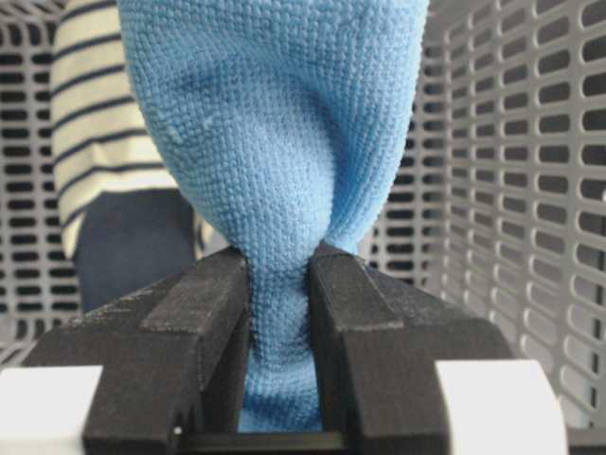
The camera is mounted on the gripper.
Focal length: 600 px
What depth does the camera see point (133, 127) at? Tell me briefly.
The scene depth at point (133, 127) is 13.9 in.
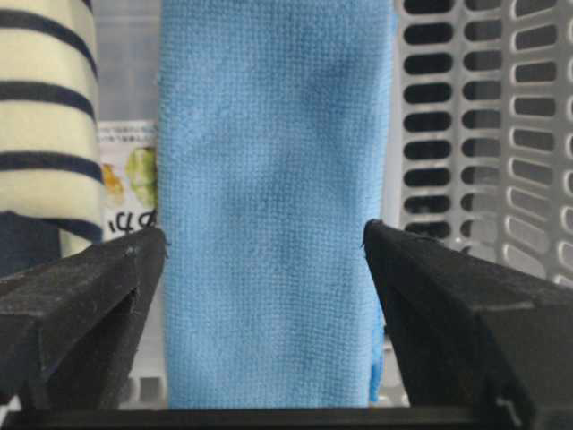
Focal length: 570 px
What depth does the camera see point (190, 239) at? Tell me briefly.
The scene depth at point (190, 239) is 7.9 in.
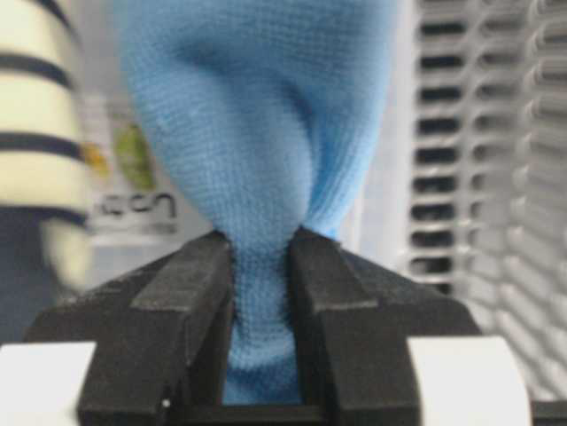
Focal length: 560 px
What depth does the camera see point (370, 219) at? Tell me briefly.
The scene depth at point (370, 219) is 8.2 in.
